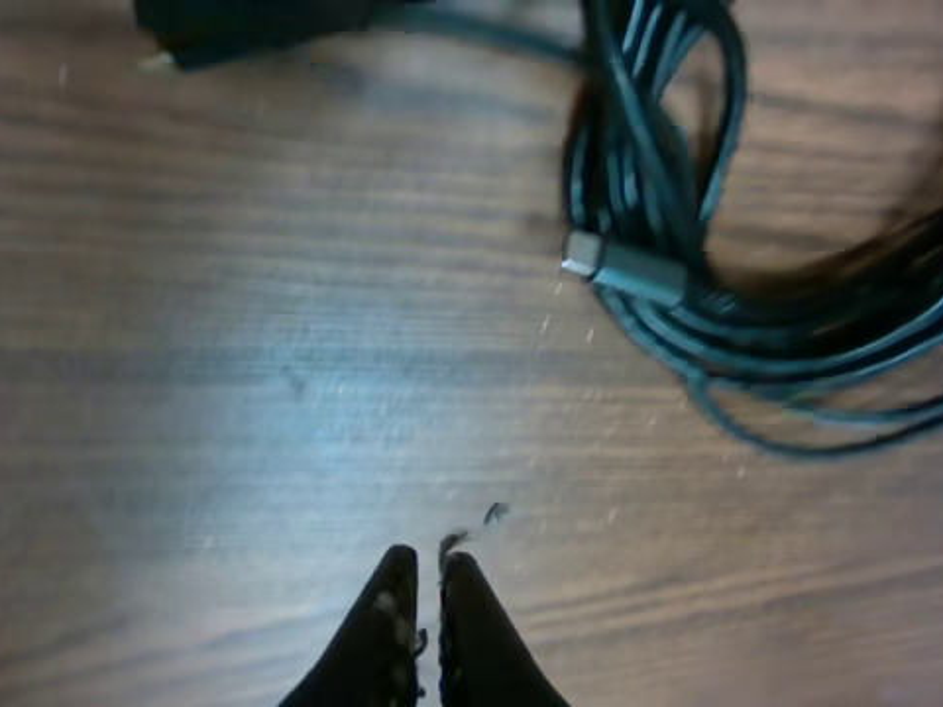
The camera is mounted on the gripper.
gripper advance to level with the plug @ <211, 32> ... 2.3 inches
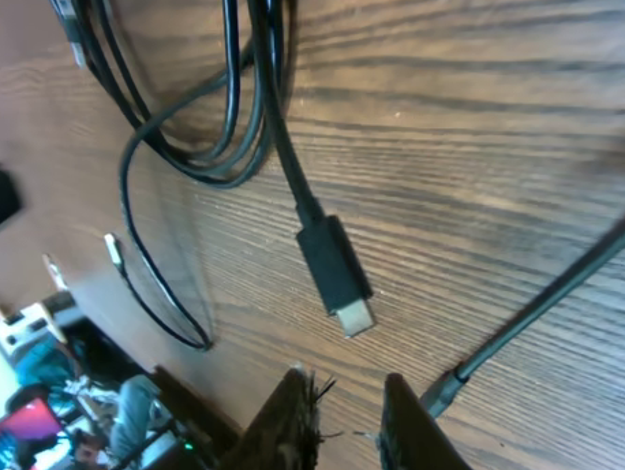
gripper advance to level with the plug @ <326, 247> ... 0.8 inches
